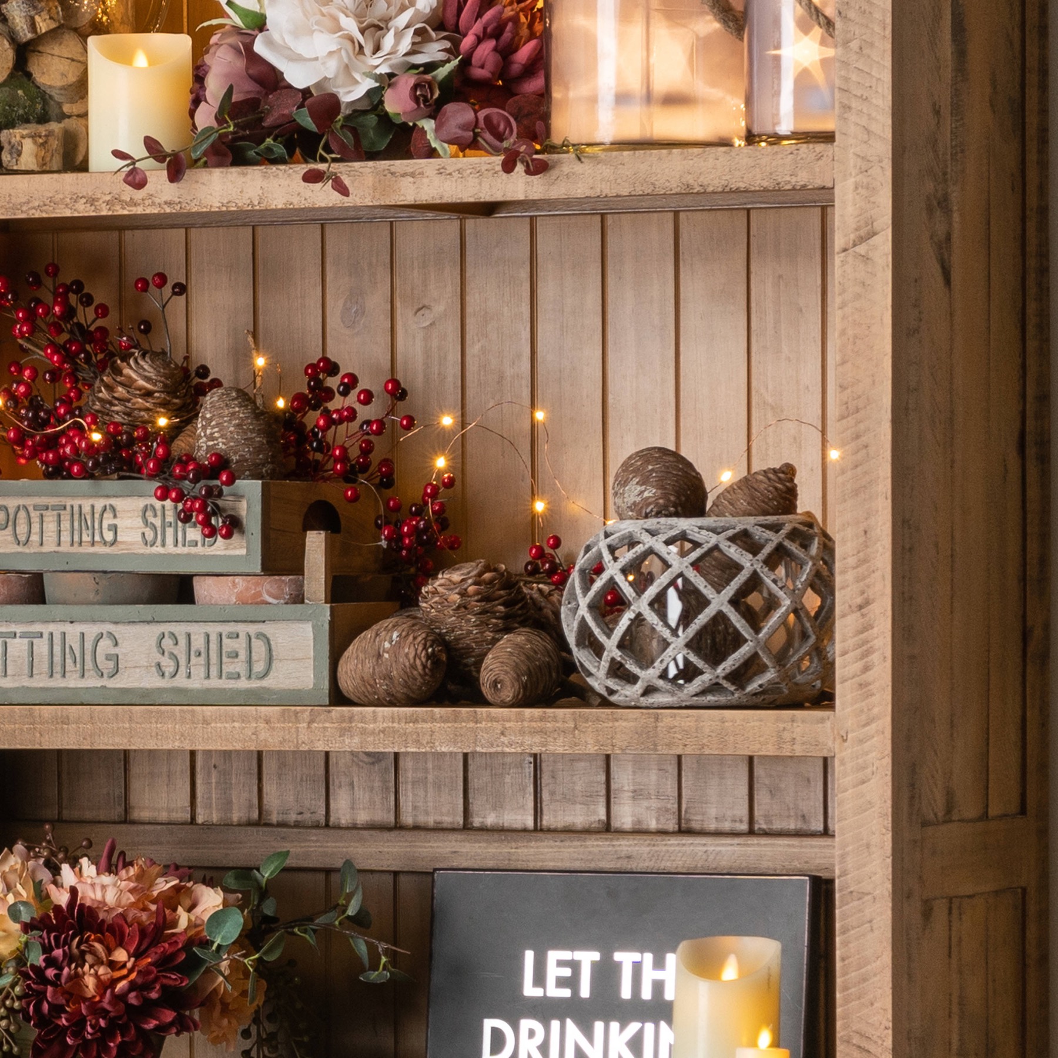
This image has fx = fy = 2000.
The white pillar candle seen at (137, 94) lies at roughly 5 ft from the camera.
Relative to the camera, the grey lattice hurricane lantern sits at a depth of 5 ft.
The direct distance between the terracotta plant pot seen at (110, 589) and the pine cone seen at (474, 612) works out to 1 ft.
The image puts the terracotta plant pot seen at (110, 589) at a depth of 5 ft.
